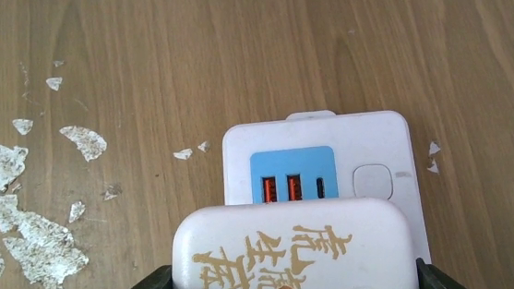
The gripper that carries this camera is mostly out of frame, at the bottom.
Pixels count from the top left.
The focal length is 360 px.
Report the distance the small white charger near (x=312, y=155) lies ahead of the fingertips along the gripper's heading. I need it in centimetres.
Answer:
approximately 6.1 centimetres
